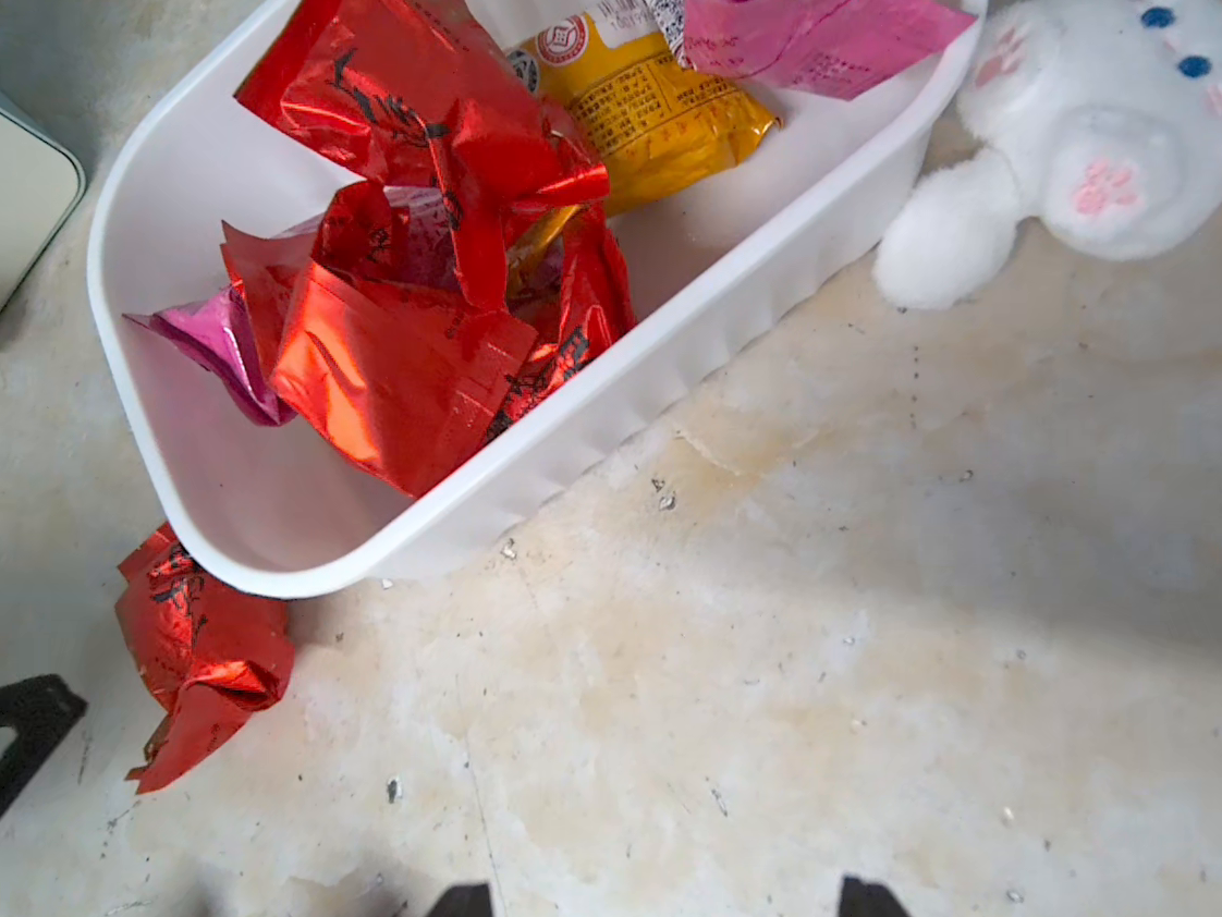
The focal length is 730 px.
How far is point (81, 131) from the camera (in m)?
0.333
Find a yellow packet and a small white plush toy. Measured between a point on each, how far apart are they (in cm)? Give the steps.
Yellow packet: at (670, 123), depth ~ 20.5 cm
Small white plush toy: at (1127, 100), depth ~ 17.5 cm
Difference across the image ~ 10.8 cm
Depth difference = 20.5 - 17.5 = 3.0 cm
Distance = sqrt(difference across the image**2 + depth difference**2) = sqrt(10.8**2 + 3.0**2) = 11.2 cm
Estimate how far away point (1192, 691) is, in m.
0.184
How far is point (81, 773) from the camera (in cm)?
26.9
